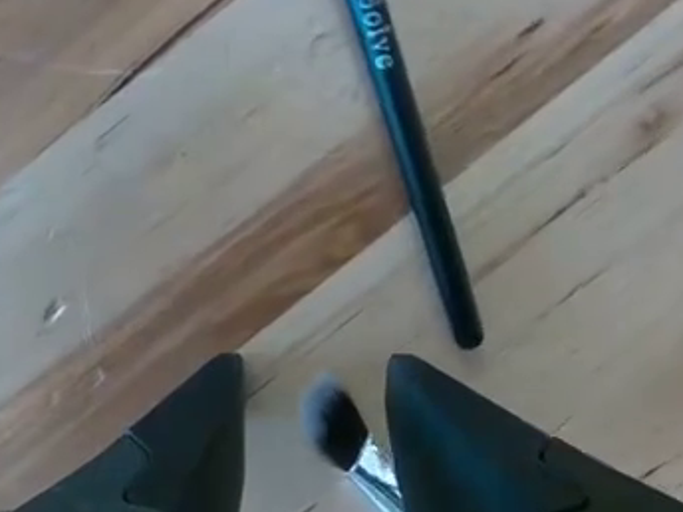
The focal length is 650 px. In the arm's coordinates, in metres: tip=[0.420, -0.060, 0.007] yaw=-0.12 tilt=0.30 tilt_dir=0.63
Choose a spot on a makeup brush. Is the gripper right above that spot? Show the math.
Makeup brush: pixel (336, 429)
Where the gripper would land: (328, 388)
Offset right in the image ≈ 0.001 m
Offset up in the image ≈ -0.008 m
Image right, in the arm's axes = (cos(yaw), sin(yaw)) = (cos(-0.12), sin(-0.12)) = (0.993, -0.120)
Image up, in the arm's axes = (-sin(yaw), cos(yaw)) = (0.120, 0.993)
Move = offset right · image right + offset up · image up = 0.001 · (0.993, -0.120) + (-0.008) · (0.120, 0.993) = (0.000, -0.008) m
New position = tip + move = (0.420, -0.060) + (0.000, -0.008) = (0.420, -0.068) m
Distance to move = √(0.000² + (-0.008)²) = 0.008 m
Lined up (within 0.02 m)? 0.008 < 0.02, so yes
